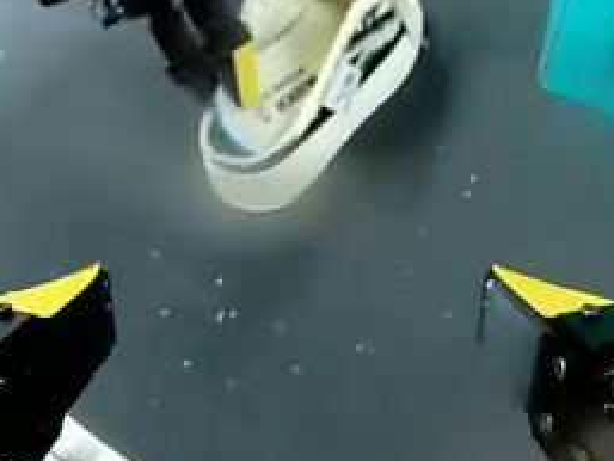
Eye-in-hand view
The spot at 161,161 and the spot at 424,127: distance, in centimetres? Estimated: 20.2 cm.
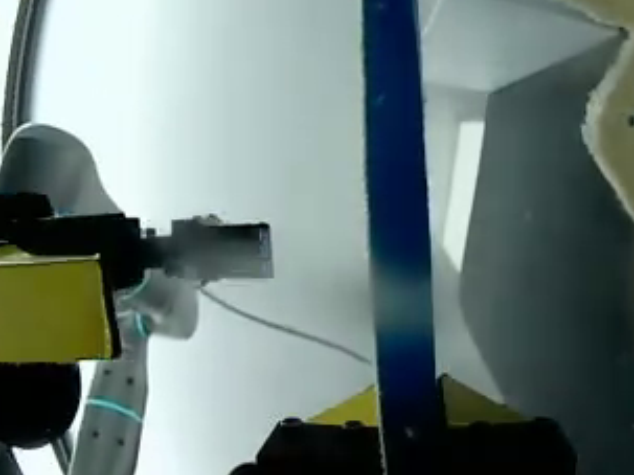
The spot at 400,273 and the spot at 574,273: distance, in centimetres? Estimated: 30.6 cm.
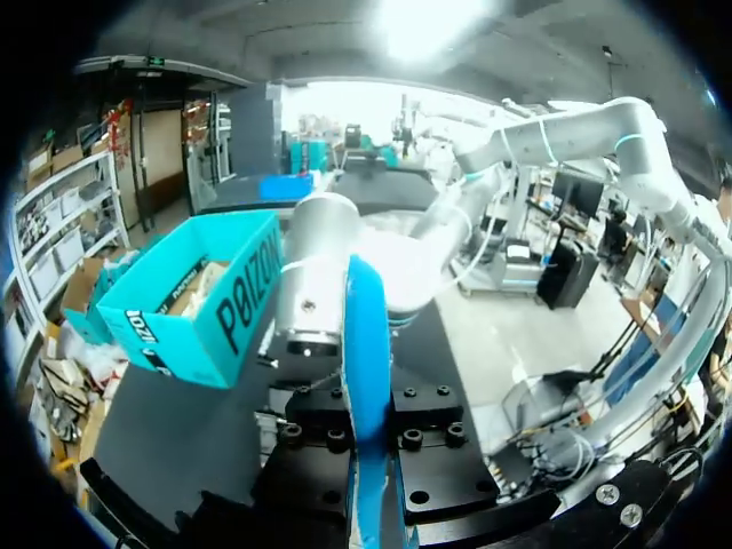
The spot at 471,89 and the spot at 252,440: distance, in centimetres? Estimated: 663.6 cm.
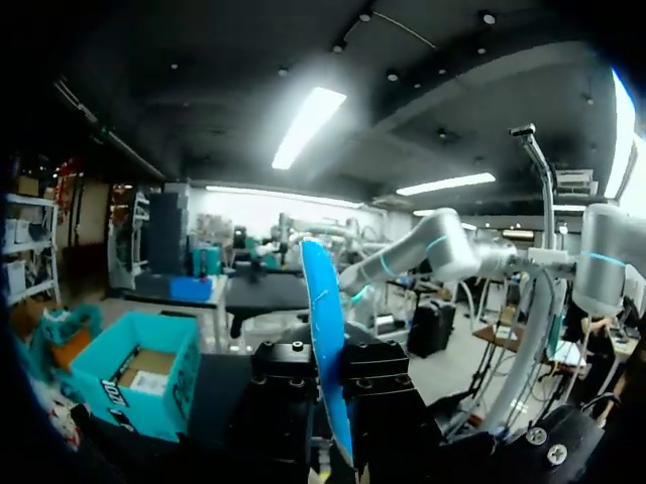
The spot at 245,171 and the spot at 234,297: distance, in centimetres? Estimated: 498.1 cm.
